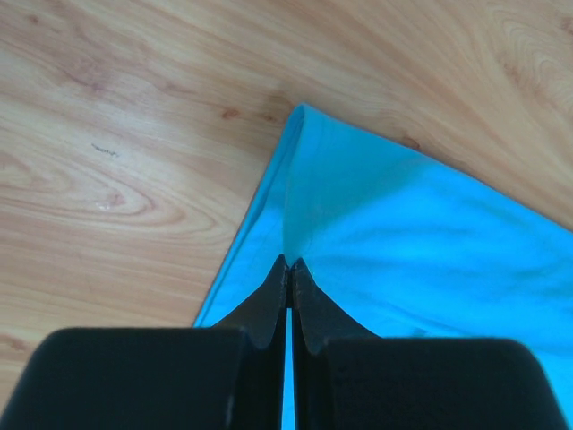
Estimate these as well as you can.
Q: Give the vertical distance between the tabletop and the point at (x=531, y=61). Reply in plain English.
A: It's 0.0 cm up.
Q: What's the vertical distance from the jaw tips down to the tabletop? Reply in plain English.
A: The drop is 7.0 cm.
